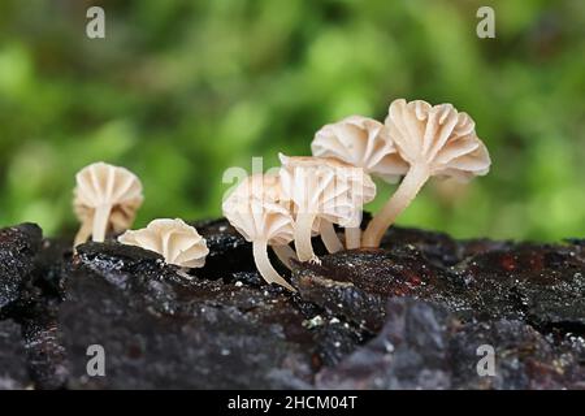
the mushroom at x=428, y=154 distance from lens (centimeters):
12.0
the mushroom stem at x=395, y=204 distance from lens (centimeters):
12.1
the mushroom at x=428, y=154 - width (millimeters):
10
